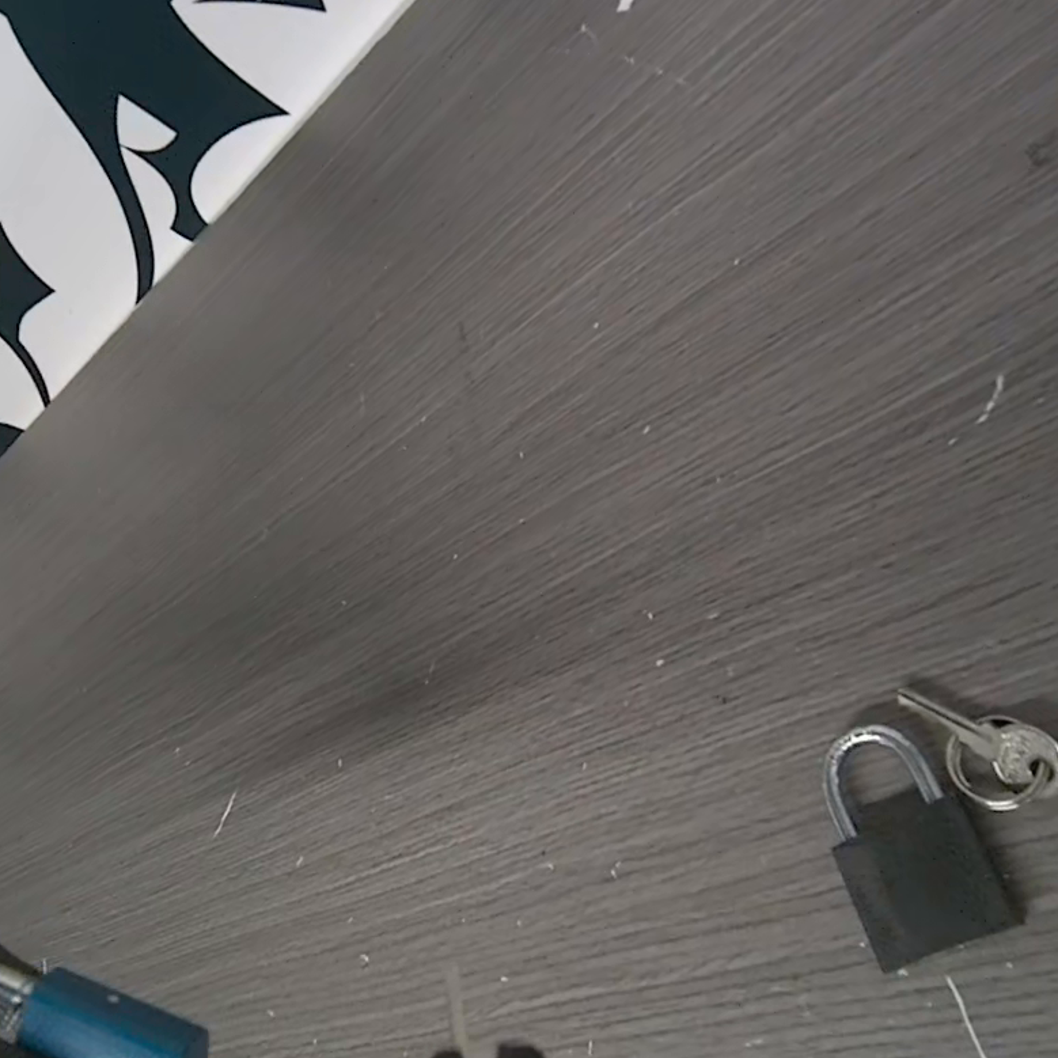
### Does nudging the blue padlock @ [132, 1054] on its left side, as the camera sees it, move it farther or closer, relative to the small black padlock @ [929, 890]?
Closer

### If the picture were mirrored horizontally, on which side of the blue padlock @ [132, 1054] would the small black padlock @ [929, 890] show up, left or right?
Left

